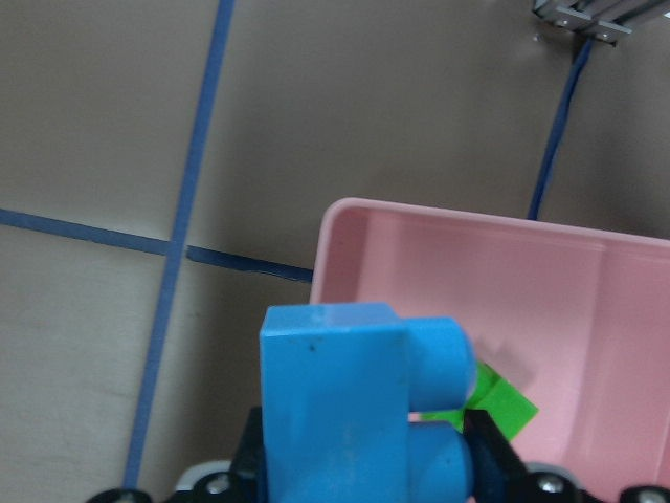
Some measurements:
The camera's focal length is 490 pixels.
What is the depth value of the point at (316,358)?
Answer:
about 0.121 m
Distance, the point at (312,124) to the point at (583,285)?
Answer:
about 0.232 m
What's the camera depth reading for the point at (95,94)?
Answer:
about 0.314 m
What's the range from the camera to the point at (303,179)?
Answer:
about 0.334 m
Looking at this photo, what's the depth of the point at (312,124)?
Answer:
about 0.330 m
